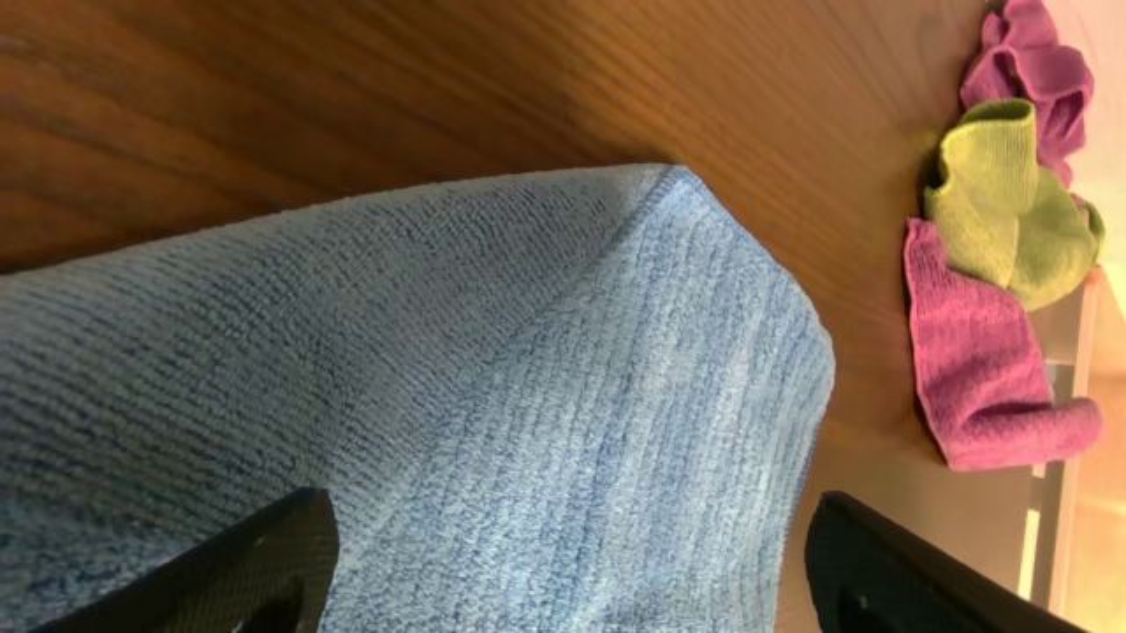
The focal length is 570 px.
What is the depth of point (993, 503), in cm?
57.5
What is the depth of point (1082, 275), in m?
0.417
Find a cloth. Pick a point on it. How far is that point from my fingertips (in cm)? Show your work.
Where the fingertips would meet: pixel (561, 519), depth ≈ 9.5 cm
Cloth: pixel (998, 428), depth ≈ 37.2 cm
Ahead = object depth - fingertip depth = 37.2 - 9.5 = 27.7 cm
Right of the fingertips ≈ 28.5 cm
Down from the fingertips ≈ 3.9 cm
Total distance = sqrt(ahead^2 + right^2 + down^2) = sqrt(27.7^2 + 28.5^2 + 3.9^2) = 39.9 cm
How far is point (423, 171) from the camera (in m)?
0.136
